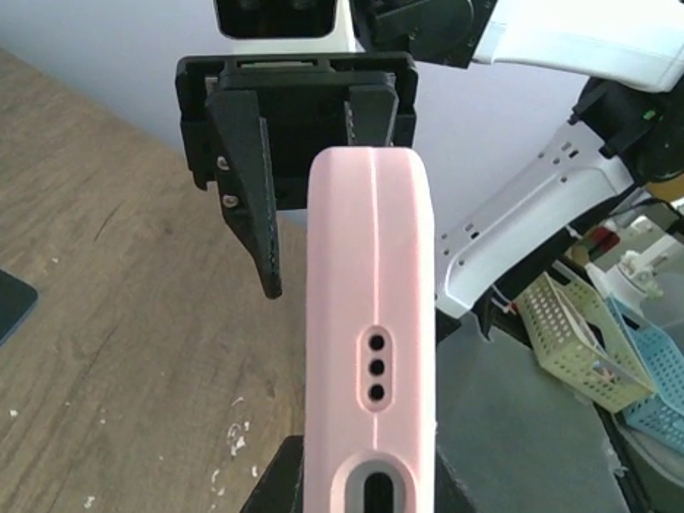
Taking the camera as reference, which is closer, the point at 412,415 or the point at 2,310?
the point at 412,415

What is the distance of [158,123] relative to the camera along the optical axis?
0.784 meters

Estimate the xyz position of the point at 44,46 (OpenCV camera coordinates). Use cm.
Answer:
(-38.1, -26.9, 73.5)

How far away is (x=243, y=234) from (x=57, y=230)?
0.357 meters

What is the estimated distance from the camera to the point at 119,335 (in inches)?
18.86

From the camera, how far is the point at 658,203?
0.821 metres

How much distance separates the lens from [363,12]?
0.296m

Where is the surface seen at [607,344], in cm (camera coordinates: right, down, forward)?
(49.9, 16.5, 106.2)

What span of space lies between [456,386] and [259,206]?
592 mm

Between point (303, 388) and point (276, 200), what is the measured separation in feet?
1.110

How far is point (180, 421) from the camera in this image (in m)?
0.453

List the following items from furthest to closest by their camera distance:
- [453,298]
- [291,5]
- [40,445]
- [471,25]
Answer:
[453,298], [40,445], [471,25], [291,5]

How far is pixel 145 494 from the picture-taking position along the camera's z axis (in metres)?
0.393

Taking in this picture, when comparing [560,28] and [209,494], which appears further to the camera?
[209,494]

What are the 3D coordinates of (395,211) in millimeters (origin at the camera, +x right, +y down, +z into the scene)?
(6, -5, 67)

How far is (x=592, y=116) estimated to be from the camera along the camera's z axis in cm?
46.3

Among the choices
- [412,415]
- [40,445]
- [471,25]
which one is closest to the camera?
[412,415]

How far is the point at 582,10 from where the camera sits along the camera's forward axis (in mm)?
343

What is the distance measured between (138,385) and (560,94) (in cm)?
63.1

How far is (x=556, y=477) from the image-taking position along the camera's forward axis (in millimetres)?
719

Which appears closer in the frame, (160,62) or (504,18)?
(504,18)

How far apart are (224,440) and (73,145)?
37.4cm

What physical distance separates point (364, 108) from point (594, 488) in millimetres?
725
